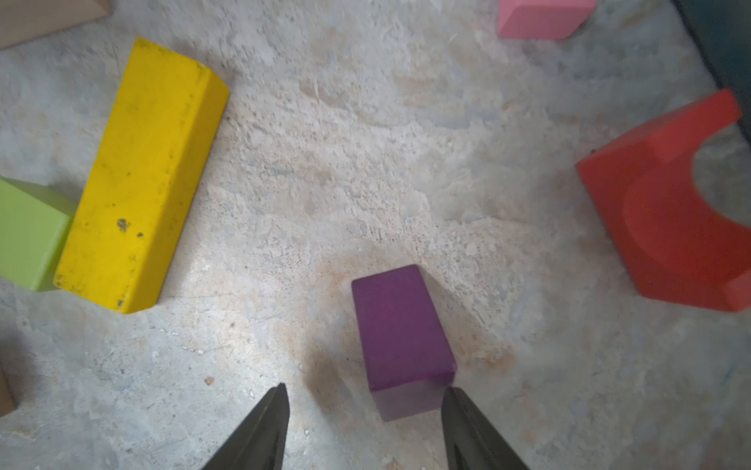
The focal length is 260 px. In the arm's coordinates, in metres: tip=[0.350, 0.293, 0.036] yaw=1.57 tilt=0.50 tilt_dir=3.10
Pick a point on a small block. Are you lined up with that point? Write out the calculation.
Small block: at (410, 364)
Where the gripper would land: (366, 374)
Error right in the image ~ 0.014 m
Error up in the image ~ 0.014 m
Image right, in the arm's axes = (cos(yaw), sin(yaw)) = (cos(1.57), sin(1.57)) = (0.001, 1.000)
Image up, in the arm's axes = (-sin(yaw), cos(yaw)) = (-1.000, 0.001)
Move = error right * image right + error up * image up = 0.014 * (0.001, 1.000) + 0.014 * (-1.000, 0.001) = (-0.014, 0.014) m
New position = tip + move = (0.350, 0.293) + (-0.014, 0.014) = (0.336, 0.307) m
Length of the move = sqrt((-0.014)**2 + 0.014**2) = 0.01980 m
Lined up (within 0.02 m)? 0.01980 < 0.02, so yes
